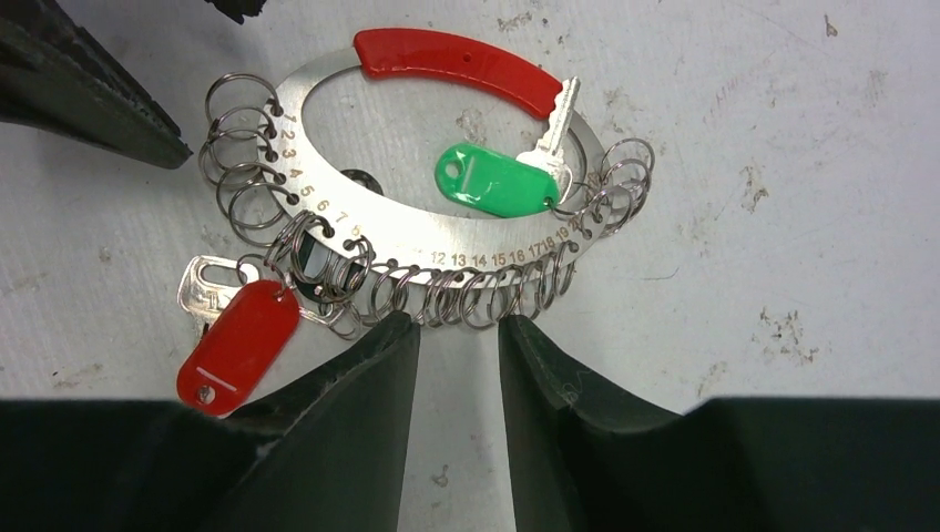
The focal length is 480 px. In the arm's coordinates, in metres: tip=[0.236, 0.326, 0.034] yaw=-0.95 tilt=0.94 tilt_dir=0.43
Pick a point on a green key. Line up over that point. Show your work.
Green key: pixel (484, 180)
Going straight down, the gripper lands at: (437, 317)
Offset right in the image ~ 0.017 m
Offset up in the image ~ 0.052 m
Image right, in the arm's axes = (cos(yaw), sin(yaw)) = (cos(-0.95), sin(-0.95)) = (0.582, -0.813)
Image up, in the arm's axes = (-sin(yaw), cos(yaw)) = (0.813, 0.582)
Move = offset right * image right + offset up * image up = 0.017 * (0.582, -0.813) + 0.052 * (0.813, 0.582) = (0.052, 0.016) m
Target = tip + move = (0.236, 0.326) + (0.052, 0.016) = (0.288, 0.342) m
Distance to move = sqrt(0.052**2 + 0.016**2) = 0.054 m
Lined up before the move (within 0.02 m)? 0.054 >= 0.02, so no
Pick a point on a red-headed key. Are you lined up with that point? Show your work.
Red-headed key: pixel (226, 365)
Going straight down, the gripper lands at: (437, 317)
Offset right in the image ~ -0.071 m
Offset up in the image ~ -0.013 m
Image right, in the arm's axes = (cos(yaw), sin(yaw)) = (cos(-0.95), sin(-0.95)) = (0.582, -0.813)
Image up, in the arm's axes = (-sin(yaw), cos(yaw)) = (0.813, 0.582)
Move = offset right * image right + offset up * image up = -0.071 * (0.582, -0.813) + (-0.013) * (0.813, 0.582) = (-0.052, 0.050) m
Target = tip + move = (0.236, 0.326) + (-0.052, 0.050) = (0.184, 0.376) m
Distance to move = sqrt((-0.052)**2 + 0.050**2) = 0.072 m
Lined up (within 0.02 m)? 0.072 >= 0.02, so no
